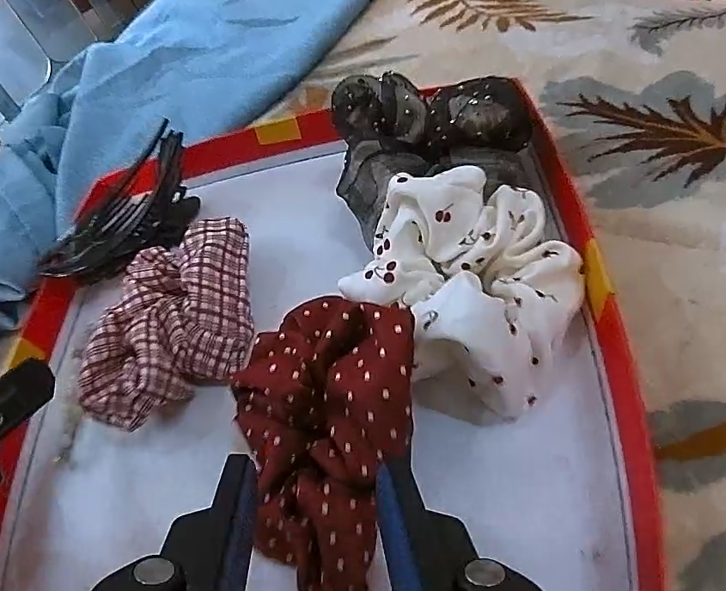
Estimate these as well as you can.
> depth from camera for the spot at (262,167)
29.0 cm
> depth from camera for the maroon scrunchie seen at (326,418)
15.0 cm
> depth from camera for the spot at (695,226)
19.7 cm
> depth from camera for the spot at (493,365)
14.8 cm
